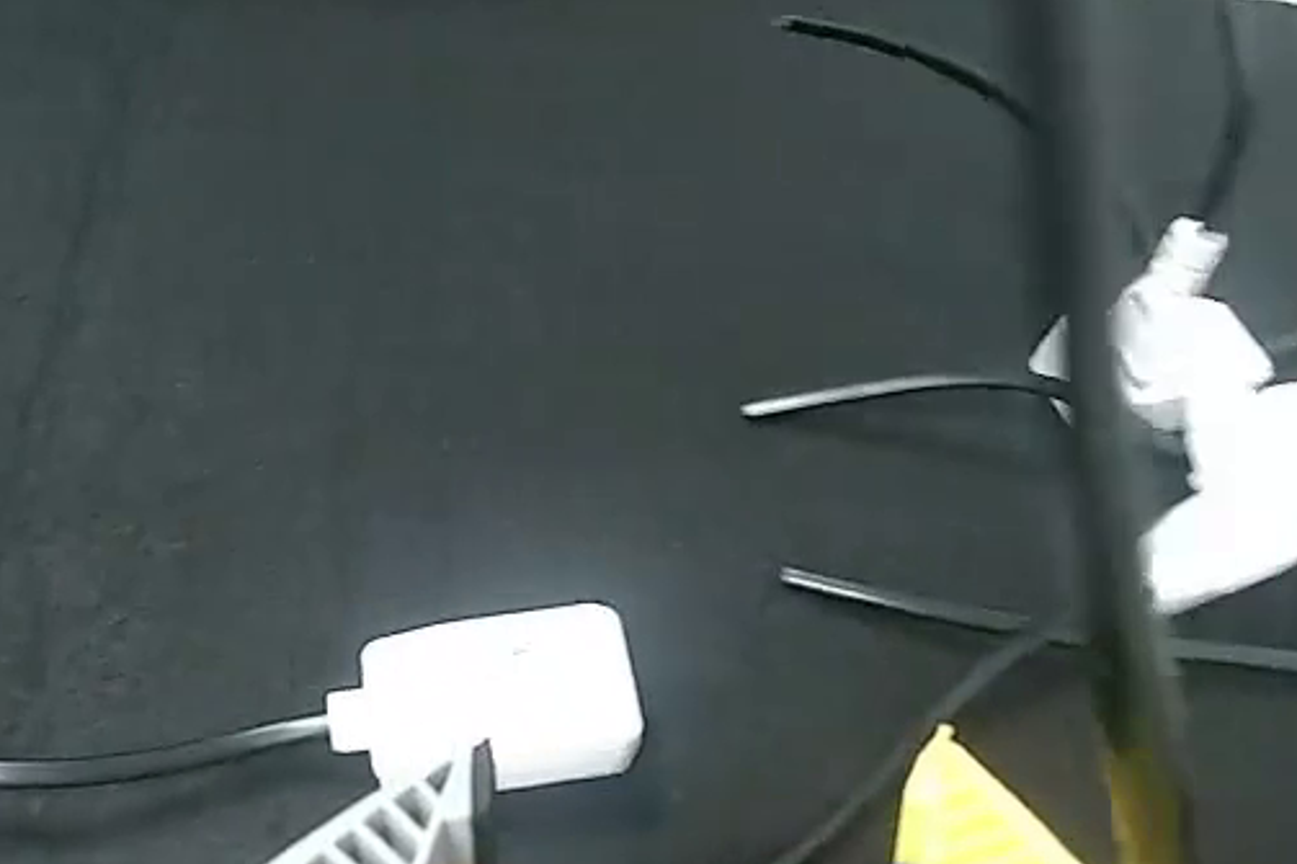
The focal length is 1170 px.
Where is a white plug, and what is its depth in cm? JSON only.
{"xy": [532, 682], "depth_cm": 22.3}
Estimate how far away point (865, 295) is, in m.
0.32
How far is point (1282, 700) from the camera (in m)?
0.27
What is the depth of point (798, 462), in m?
0.28
